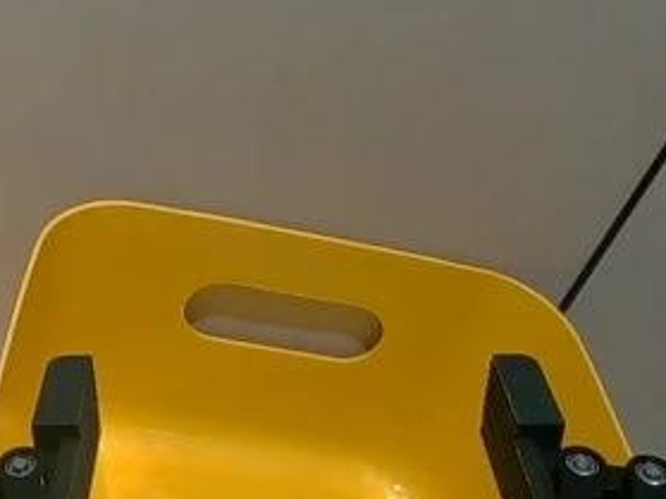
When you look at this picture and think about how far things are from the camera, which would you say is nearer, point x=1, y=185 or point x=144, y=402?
point x=1, y=185

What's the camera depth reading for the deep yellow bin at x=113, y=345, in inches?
14.5 in

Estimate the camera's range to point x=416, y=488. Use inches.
16.8 in

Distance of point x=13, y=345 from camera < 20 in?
yes

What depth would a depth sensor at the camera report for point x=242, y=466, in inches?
16.1 in

